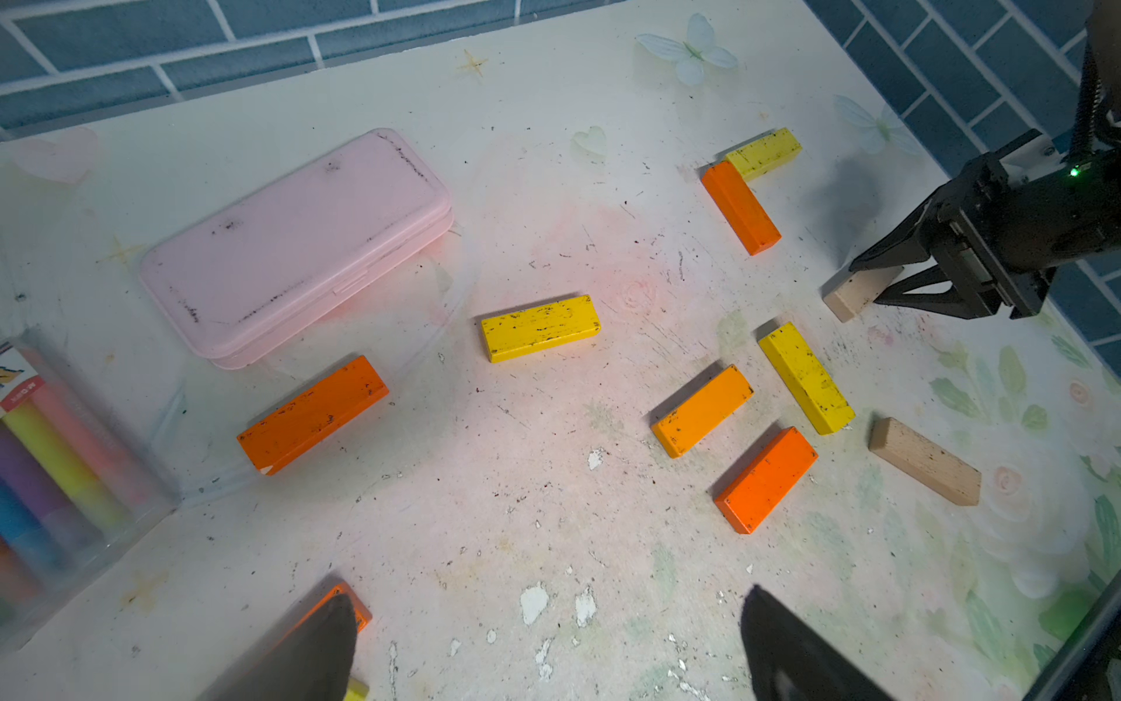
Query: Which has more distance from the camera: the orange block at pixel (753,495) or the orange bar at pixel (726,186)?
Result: The orange bar, by depth.
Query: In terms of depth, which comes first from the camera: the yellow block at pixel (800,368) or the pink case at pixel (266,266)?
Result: The pink case is closer to the camera.
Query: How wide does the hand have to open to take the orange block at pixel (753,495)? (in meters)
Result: I'd estimate 0.033 m.
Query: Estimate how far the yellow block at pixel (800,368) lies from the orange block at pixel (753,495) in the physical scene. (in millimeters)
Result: About 111 mm apart.
